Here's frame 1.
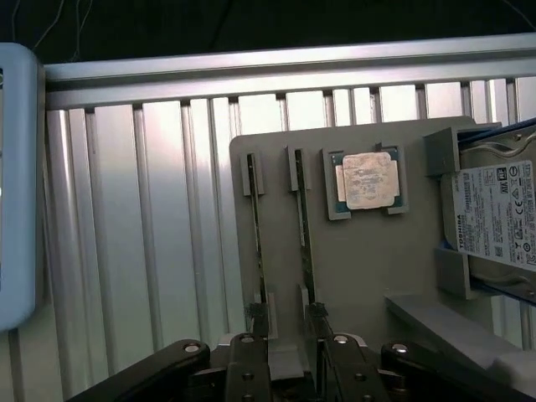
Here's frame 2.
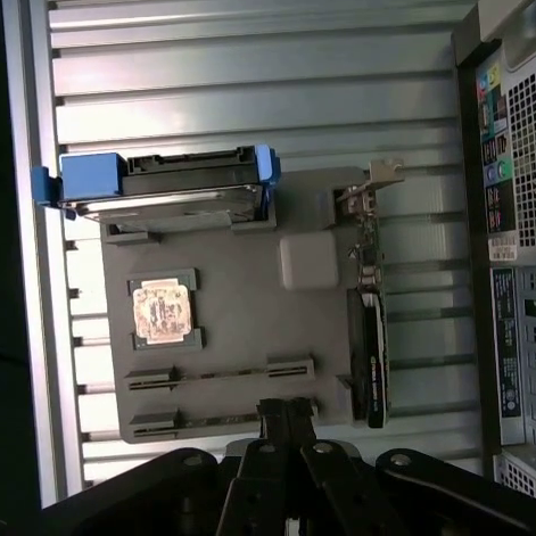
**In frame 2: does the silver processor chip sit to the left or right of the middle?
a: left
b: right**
a: left

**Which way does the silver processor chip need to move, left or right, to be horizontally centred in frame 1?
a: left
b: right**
a: left

